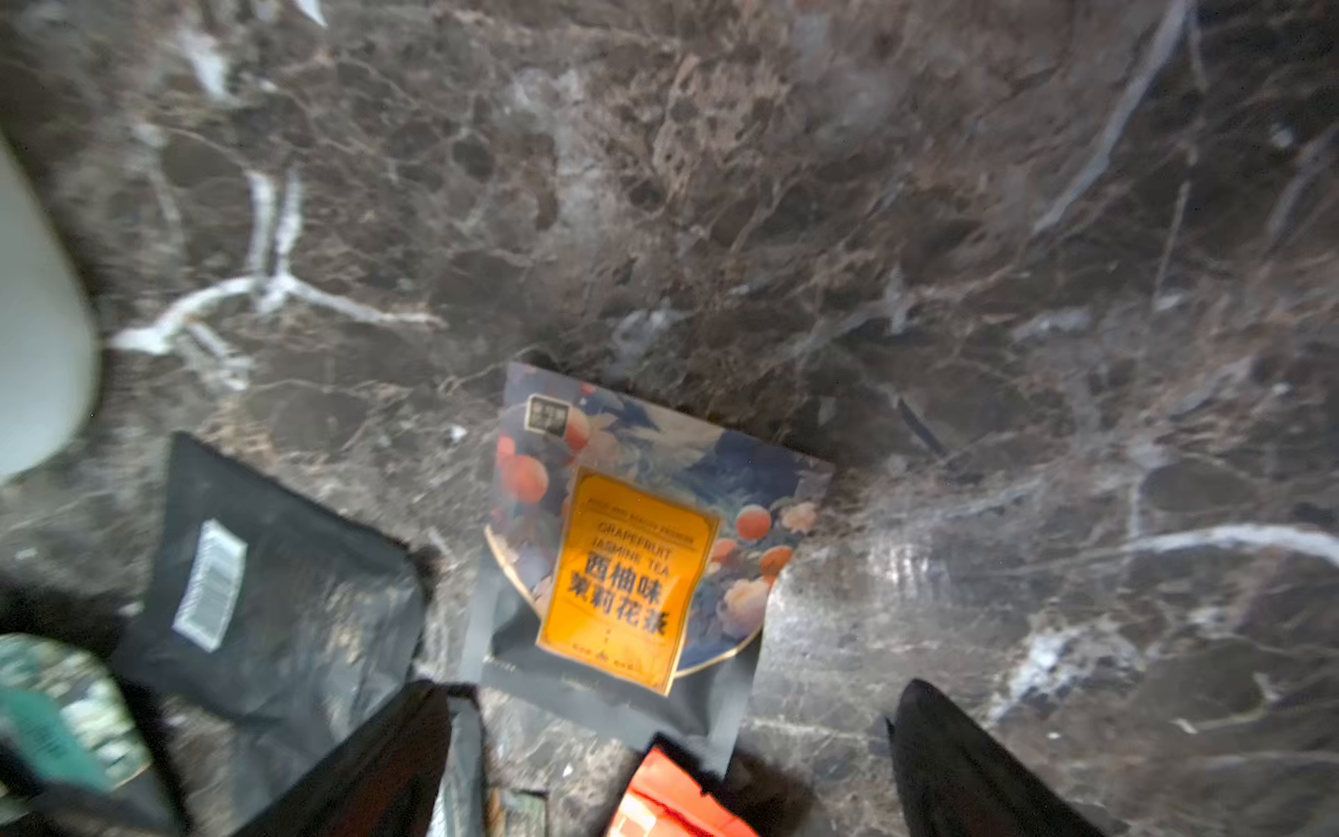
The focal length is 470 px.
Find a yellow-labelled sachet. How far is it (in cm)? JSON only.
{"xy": [634, 553], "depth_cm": 12.2}
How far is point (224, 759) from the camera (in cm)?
16.5
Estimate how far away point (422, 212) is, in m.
0.114
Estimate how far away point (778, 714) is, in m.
0.130
